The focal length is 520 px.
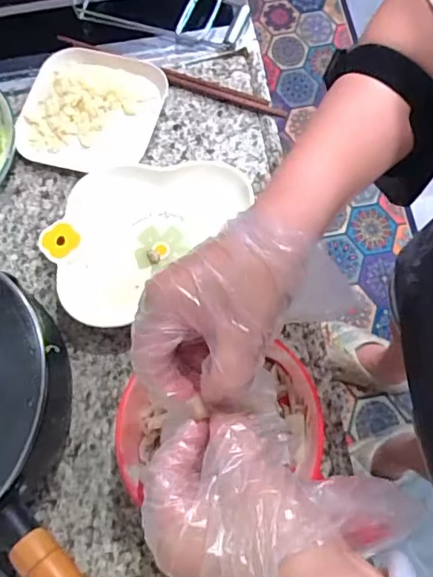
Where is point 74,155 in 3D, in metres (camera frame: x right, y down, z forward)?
(-0.140, -0.133, 0.526)

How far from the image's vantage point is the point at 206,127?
0.530 m

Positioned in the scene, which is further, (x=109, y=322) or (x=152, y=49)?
(x=152, y=49)

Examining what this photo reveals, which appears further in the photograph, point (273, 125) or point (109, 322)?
point (273, 125)

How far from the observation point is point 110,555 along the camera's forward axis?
1.398ft

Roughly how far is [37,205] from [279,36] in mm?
1285

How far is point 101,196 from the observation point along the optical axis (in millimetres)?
487

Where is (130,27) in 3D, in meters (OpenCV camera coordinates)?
(-0.096, -0.292, 0.573)

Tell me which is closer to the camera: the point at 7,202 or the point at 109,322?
the point at 109,322

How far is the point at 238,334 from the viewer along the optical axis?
0.877 ft

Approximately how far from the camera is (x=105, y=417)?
1.501 feet

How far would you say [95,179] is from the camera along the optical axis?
493 millimetres

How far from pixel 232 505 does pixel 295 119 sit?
1.348 meters

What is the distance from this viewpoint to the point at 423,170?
329mm

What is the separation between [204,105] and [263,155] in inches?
3.42

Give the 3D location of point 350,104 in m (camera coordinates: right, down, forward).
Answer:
(0.074, -0.101, 0.276)

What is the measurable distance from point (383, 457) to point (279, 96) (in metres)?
1.018

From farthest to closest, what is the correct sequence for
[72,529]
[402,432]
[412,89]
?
[402,432], [72,529], [412,89]

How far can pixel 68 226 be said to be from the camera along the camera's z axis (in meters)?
0.475

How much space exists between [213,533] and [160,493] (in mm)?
36

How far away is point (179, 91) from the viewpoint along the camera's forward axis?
544mm

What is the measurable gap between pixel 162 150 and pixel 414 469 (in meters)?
0.847

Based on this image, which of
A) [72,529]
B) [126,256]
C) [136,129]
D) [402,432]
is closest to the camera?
[72,529]
